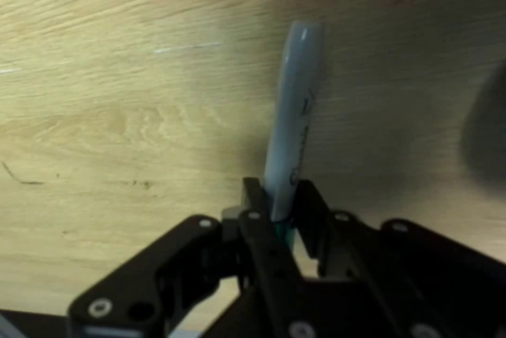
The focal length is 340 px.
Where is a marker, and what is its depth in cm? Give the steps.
Location: (293, 107)
Edge pixels: (276, 222), (310, 23)
Size in pixels = √((310 - 276)² + (222 - 23)²) = 202 px
Physical size ≈ 8.3 cm
Distance from the camera = focal length · physical size / size in pixels = 340 · 8.3 / 202 = 14.0 cm
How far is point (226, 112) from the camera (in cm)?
22.5
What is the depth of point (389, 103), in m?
0.200
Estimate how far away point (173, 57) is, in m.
0.207
